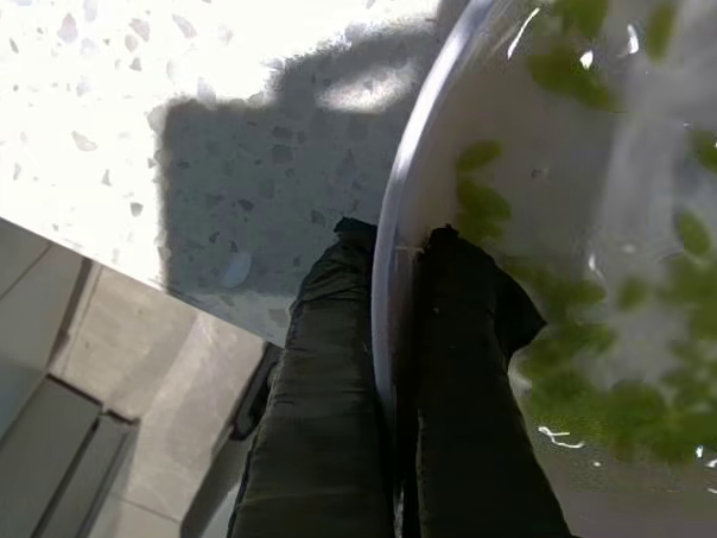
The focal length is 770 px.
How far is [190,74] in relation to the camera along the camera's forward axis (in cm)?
13.4

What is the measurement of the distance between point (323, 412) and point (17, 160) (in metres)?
0.085

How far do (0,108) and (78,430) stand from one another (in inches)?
43.03

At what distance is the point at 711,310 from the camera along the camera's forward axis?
15.8 centimetres

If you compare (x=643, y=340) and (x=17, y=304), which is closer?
(x=643, y=340)

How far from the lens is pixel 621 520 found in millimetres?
169

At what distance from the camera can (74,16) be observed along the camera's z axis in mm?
131

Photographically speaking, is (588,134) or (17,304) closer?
(588,134)

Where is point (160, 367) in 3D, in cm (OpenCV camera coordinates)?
(-33.5, 16.6, 127.3)

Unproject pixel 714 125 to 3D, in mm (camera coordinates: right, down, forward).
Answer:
(64, -26, 145)

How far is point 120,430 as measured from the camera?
1218 millimetres

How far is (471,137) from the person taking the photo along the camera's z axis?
0.462ft

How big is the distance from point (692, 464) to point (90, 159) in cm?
14.3

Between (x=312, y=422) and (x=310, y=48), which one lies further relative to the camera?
(x=310, y=48)

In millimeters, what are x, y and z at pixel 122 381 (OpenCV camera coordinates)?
(-401, 191, 1272)

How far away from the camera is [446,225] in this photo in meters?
0.143

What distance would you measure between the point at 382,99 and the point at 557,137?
34 millimetres

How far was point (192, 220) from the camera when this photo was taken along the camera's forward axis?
14.6cm

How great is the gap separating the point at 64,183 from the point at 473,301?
81 millimetres

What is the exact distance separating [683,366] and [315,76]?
9.7cm

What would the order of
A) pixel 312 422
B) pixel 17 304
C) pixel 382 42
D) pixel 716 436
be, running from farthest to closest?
pixel 17 304
pixel 716 436
pixel 382 42
pixel 312 422

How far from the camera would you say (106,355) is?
126.1 centimetres

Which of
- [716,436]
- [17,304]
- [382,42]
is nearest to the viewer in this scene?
[382,42]
